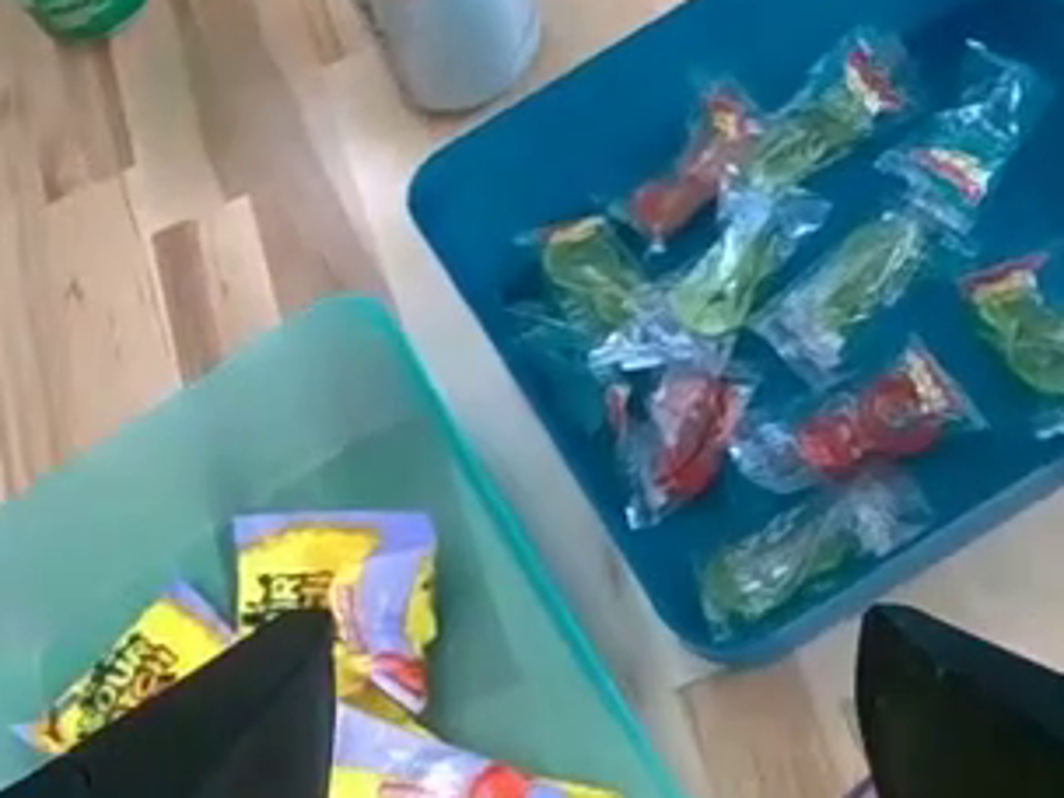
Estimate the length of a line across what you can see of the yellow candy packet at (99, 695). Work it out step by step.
Actual span ≈ 7.3 cm
Opposite edges: (35, 748), (207, 610)
Apparent span = √((207 − 35)² + (748 − 610)²) = 221 px
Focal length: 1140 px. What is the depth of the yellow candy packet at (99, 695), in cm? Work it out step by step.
Distance = focal length × actual span ÷ apparent span = 1140 × 7.3 ÷ 221 = 37.7 cm
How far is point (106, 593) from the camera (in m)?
0.400
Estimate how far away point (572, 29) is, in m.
0.454
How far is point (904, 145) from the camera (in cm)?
37.9
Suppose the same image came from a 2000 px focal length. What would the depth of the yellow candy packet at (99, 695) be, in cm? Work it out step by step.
Distance = focal length × actual span ÷ apparent span = 2000 × 7.3 ÷ 221 = 66.1 cm
